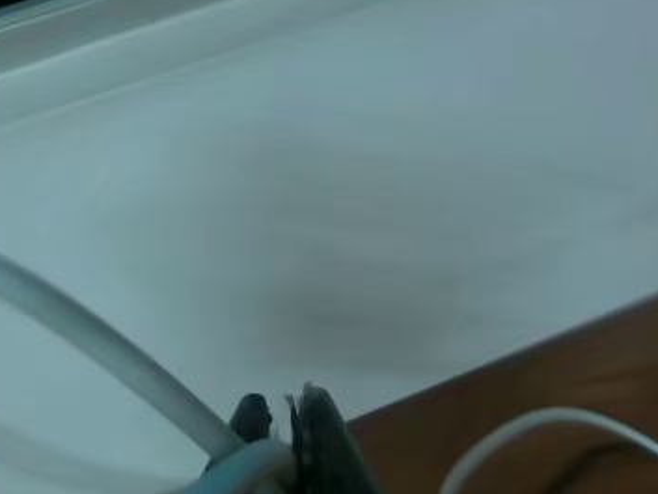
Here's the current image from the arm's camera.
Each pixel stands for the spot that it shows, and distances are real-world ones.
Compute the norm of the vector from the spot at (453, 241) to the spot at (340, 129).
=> I get 0.141 m.
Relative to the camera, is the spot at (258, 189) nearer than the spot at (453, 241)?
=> Yes.
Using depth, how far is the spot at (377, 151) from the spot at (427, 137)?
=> That's roughly 0.032 m.
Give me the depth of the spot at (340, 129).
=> 0.317 m from the camera.
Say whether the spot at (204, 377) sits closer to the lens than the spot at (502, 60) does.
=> No.
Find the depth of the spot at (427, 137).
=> Maybe 0.347 m.
